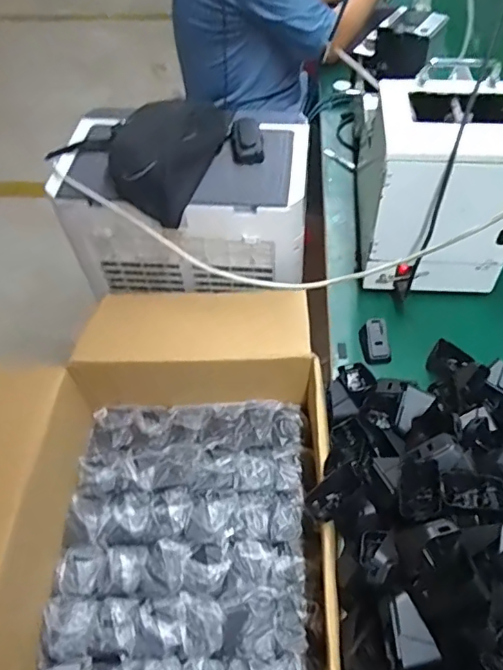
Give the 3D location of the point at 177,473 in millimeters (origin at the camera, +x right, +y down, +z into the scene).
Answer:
(-112, 213, 785)

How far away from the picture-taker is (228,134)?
3.128 ft

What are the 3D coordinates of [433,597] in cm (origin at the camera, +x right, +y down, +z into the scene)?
(18.7, 27.1, 50.9)

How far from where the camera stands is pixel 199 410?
0.861 meters

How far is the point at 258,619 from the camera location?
65.6cm

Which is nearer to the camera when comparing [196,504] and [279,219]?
[196,504]

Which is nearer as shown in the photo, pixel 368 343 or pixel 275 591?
pixel 275 591

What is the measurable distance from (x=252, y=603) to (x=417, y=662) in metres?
0.262

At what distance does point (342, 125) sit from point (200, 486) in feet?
2.986

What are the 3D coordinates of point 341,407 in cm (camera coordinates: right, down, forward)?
(12.9, 10.5, 72.5)

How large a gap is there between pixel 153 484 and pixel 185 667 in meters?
0.247

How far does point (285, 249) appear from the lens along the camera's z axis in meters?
0.945

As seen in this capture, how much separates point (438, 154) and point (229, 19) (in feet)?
2.960

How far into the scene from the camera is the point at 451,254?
81.3 cm

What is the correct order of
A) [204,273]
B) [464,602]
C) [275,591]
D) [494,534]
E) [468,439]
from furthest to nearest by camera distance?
[204,273] > [275,591] > [468,439] > [494,534] > [464,602]

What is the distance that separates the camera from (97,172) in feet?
2.951

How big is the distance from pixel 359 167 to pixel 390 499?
0.784 metres

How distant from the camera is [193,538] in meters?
0.726

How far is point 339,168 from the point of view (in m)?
1.135

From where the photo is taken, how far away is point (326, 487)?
0.614 m

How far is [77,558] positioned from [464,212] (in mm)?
729

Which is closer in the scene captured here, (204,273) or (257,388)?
(257,388)

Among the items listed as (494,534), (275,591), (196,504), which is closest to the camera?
(494,534)
